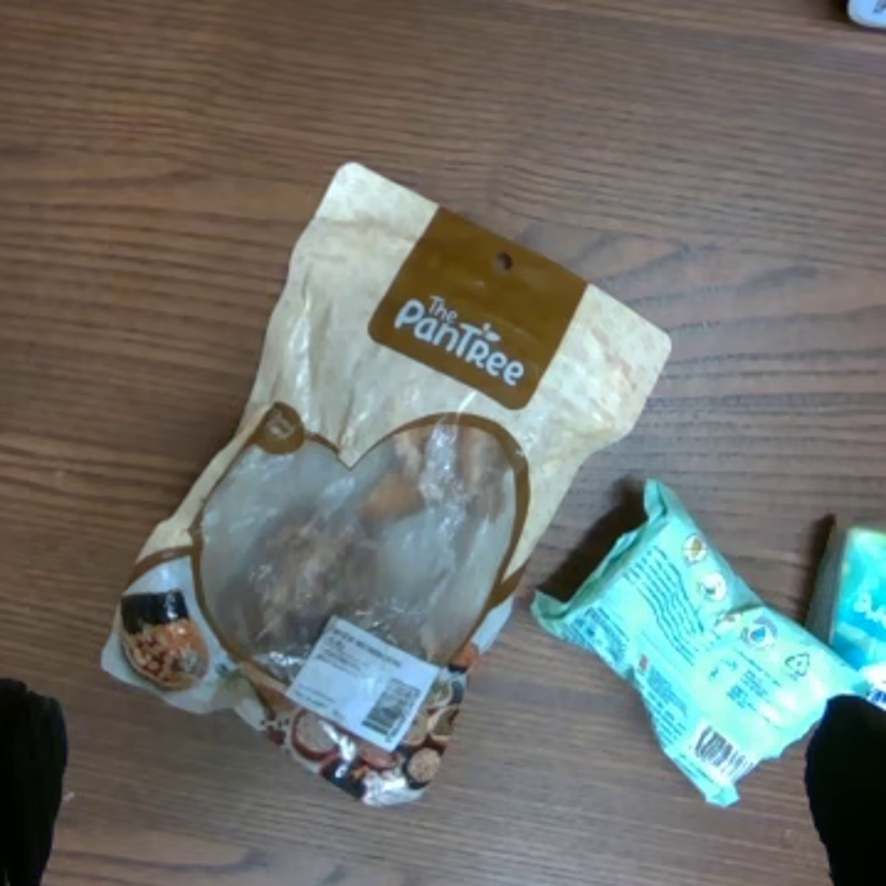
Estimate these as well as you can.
The depth of the teal packet at column 729, row 667 is 31.0 centimetres.
In real life, the tan Pantree snack bag at column 460, row 368 is about 21.6 centimetres long.
Width-wise, the tan Pantree snack bag at column 460, row 368 comes in at 12.9 centimetres.
distance from the tan Pantree snack bag at column 460, row 368 to the teal packet at column 729, row 667 is roughly 15.6 centimetres
